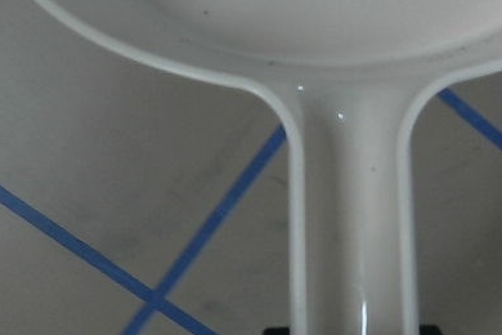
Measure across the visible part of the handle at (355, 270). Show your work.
Physical size ≈ 2.9 cm
Endpoints: (292, 272), (415, 270)
Size in the image = √((415 − 292)² + (272 − 270)²) = 123 px
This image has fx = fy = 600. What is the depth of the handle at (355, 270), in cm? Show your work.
Distance = focal length × physical size / size in the image = 600 × 2.9 / 123 = 14.1 cm
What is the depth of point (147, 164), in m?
0.40
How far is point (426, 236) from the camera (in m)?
0.43
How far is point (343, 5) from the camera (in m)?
0.20
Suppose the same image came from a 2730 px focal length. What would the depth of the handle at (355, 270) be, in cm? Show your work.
Distance = focal length × physical size / size in the image = 2730 × 2.9 / 123 = 64.4 cm
